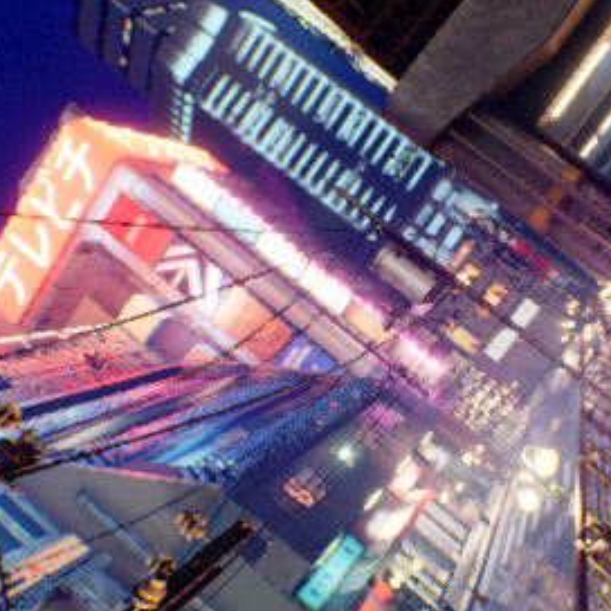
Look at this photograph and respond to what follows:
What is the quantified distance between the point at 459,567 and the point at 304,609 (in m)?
8.94

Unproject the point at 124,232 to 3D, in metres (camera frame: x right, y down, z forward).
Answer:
(-10.25, -4.25, 44.93)

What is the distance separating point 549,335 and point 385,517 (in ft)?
130

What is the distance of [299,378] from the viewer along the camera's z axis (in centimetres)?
3621

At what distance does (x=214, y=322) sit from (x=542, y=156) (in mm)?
30758

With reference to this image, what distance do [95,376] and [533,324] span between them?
39375 millimetres

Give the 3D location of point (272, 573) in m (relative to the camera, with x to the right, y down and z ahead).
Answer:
(-0.75, 7.33, 19.78)

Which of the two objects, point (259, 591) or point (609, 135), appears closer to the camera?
point (259, 591)

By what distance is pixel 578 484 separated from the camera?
22.0 feet

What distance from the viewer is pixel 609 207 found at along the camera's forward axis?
15.2 m

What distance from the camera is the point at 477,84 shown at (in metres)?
15.5

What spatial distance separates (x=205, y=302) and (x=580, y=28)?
99.9 ft

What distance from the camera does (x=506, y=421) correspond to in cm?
4710

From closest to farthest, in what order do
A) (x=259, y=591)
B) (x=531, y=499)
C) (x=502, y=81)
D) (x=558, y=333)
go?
1. (x=531, y=499)
2. (x=502, y=81)
3. (x=259, y=591)
4. (x=558, y=333)

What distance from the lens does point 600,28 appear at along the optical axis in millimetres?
15715

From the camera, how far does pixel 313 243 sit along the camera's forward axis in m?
57.7

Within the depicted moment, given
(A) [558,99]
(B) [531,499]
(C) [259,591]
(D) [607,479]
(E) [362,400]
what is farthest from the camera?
(E) [362,400]

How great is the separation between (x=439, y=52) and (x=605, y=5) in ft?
13.2

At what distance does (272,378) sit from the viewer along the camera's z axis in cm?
3608

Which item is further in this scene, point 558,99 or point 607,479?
point 558,99

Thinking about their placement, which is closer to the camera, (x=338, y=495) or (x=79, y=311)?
(x=338, y=495)

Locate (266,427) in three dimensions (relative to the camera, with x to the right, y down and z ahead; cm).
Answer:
(-124, 451, 2676)

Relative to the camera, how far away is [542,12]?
14872 millimetres
